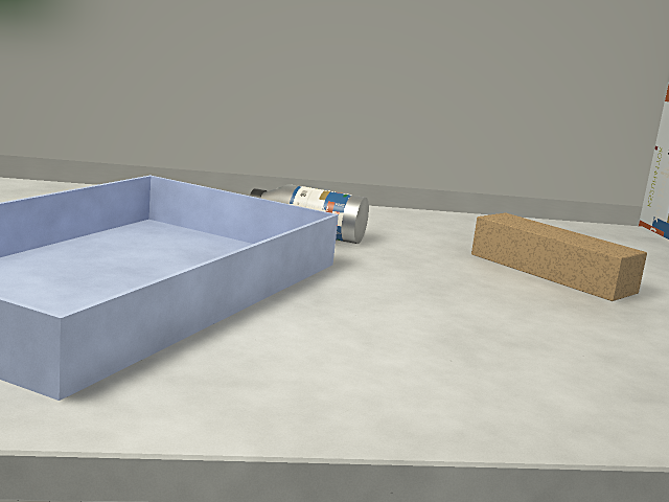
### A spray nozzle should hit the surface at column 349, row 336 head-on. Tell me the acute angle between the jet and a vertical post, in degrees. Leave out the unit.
0

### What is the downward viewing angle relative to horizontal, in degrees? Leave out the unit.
15

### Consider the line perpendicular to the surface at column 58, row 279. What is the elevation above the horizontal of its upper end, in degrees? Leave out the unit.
90

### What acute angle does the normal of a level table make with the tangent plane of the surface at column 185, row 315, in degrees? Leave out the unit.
0

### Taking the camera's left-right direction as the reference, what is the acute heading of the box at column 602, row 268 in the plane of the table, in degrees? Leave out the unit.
46

